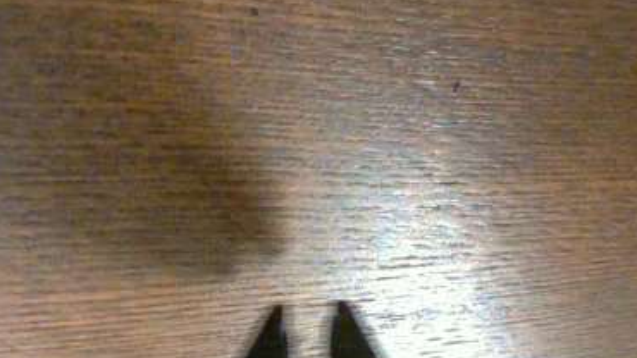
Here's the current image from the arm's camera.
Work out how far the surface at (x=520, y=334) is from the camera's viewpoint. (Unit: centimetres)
12.8 cm from the camera.
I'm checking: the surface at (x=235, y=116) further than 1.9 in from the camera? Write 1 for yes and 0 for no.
1
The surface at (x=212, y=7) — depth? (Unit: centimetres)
Maybe 8.0 cm.
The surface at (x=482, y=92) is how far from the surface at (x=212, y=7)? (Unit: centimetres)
~4.9 cm
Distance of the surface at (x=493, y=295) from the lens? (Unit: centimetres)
The camera is 12.0 cm from the surface at (x=493, y=295).
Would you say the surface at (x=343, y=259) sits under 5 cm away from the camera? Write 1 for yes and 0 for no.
0
